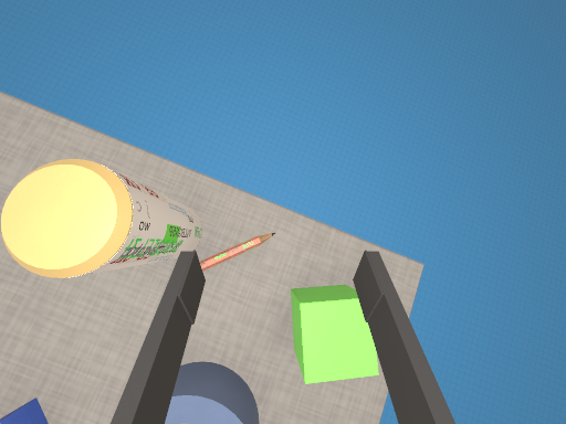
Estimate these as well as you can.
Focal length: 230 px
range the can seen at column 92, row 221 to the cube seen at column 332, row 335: 17 centimetres
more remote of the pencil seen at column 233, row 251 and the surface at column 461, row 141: the surface at column 461, row 141
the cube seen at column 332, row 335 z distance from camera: 17 centimetres
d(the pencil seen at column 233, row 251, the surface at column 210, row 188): 7 centimetres
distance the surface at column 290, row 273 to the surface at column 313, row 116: 83 centimetres
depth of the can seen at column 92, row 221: 10 centimetres
